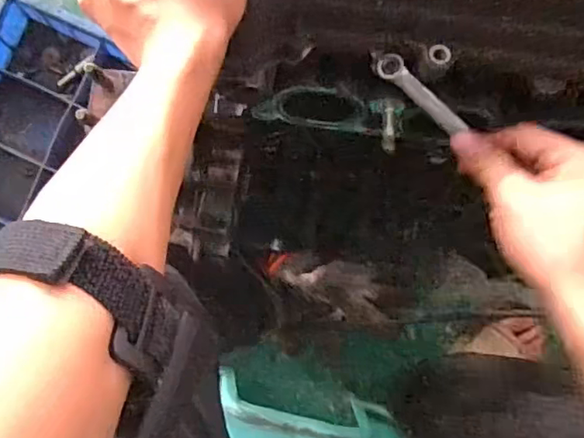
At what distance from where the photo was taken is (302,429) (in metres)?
0.799

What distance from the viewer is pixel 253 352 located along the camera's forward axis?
905mm

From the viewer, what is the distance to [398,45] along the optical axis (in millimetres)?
375

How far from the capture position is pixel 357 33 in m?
0.367

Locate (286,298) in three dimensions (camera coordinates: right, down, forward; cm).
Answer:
(-1.5, 11.7, 91.0)

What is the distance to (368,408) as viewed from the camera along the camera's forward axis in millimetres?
919

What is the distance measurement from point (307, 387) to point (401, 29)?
2.210 ft

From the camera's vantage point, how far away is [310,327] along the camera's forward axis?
3.032ft

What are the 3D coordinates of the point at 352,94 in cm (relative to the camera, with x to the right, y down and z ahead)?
(3.7, -8.4, 40.1)

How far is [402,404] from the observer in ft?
3.081

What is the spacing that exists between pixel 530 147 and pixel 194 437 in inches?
11.76

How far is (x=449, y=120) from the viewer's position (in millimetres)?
384

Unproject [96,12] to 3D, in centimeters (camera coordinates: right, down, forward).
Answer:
(-11.1, -11.8, 31.5)

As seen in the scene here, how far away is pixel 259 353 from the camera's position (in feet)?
2.983
